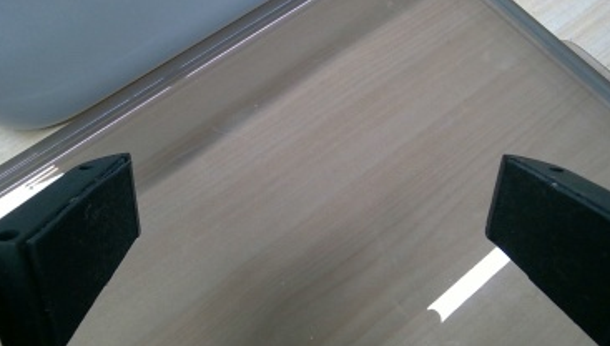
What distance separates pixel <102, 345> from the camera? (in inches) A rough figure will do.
5 inches

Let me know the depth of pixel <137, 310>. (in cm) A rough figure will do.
13 centimetres

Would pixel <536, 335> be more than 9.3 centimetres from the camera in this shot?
yep

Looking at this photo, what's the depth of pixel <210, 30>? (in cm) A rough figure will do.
16 centimetres

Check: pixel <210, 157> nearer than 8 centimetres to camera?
nope

